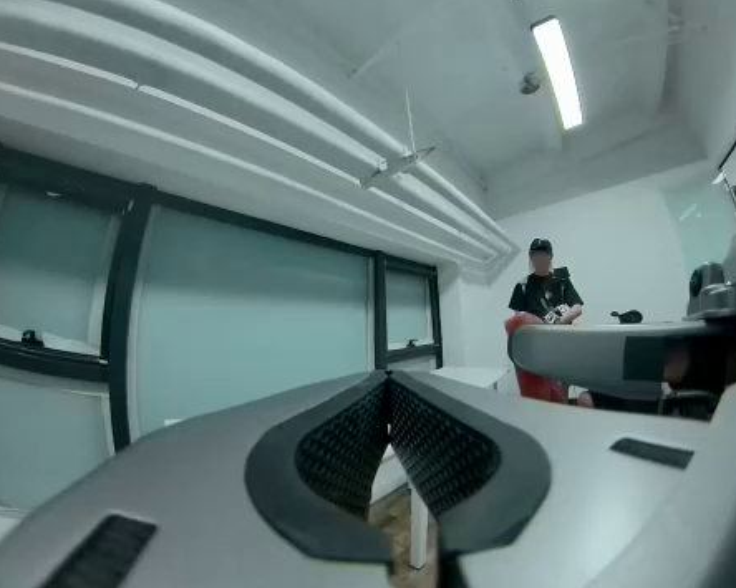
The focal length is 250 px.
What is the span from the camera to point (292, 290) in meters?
1.64

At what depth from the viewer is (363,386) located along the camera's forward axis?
10.3 centimetres

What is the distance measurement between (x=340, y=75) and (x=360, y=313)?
6.434ft

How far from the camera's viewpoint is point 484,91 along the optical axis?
186.4cm

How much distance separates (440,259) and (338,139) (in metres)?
1.66

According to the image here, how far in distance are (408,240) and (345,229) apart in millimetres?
615

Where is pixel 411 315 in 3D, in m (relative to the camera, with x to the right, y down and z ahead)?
(0.431, 0.219, 2.471)

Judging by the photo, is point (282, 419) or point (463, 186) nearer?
point (282, 419)

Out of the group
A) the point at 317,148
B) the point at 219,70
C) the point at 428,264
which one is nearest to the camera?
the point at 219,70

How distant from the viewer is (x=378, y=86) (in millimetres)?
1869

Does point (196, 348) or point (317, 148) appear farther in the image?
point (196, 348)

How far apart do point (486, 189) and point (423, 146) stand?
5.134 feet

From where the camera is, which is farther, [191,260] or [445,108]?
[445,108]

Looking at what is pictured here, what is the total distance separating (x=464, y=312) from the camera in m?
2.55

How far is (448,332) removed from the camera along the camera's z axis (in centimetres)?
256.4

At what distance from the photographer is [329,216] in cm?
147.0

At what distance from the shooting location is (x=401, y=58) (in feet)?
5.18

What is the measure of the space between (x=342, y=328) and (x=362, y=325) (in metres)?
0.20

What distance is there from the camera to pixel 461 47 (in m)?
1.42

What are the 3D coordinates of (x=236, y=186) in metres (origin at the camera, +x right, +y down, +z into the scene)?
(-0.659, -0.509, 1.093)

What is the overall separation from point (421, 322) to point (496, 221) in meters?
1.89

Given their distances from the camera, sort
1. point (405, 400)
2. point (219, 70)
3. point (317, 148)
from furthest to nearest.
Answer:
point (317, 148) > point (219, 70) > point (405, 400)

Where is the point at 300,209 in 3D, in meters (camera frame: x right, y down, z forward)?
(-0.387, -0.471, 1.348)
